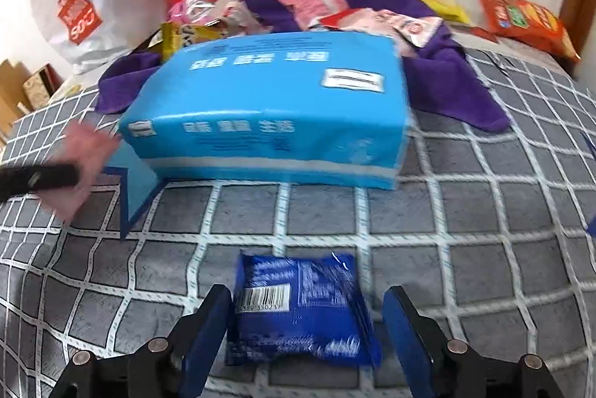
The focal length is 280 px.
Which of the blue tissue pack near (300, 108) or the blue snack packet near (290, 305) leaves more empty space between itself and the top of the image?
The blue snack packet
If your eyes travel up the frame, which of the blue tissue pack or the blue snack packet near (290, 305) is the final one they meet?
The blue tissue pack
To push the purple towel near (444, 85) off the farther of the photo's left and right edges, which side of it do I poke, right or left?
Right
